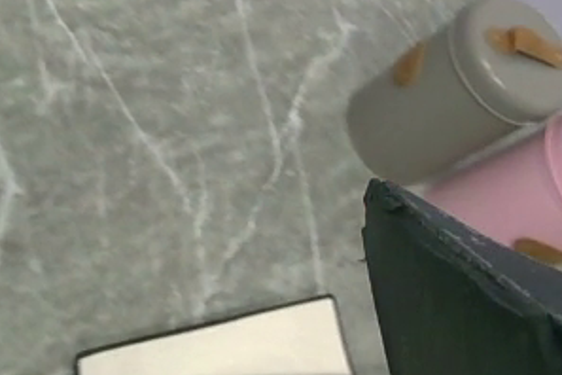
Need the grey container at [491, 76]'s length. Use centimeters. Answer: 18.9
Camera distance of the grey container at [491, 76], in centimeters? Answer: 55.1
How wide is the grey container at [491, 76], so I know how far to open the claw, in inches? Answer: 3.9
